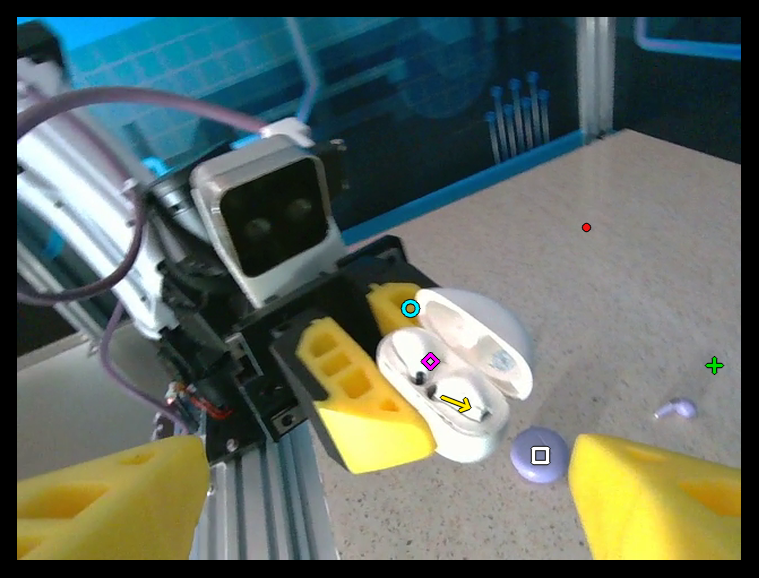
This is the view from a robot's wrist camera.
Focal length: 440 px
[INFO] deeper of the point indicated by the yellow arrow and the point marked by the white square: the point marked by the white square
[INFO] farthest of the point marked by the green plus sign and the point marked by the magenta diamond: the point marked by the green plus sign
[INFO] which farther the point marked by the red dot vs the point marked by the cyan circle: the point marked by the red dot
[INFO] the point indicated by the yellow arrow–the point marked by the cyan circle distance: 5.6 centimeters
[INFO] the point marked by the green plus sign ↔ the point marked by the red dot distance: 27.0 centimeters
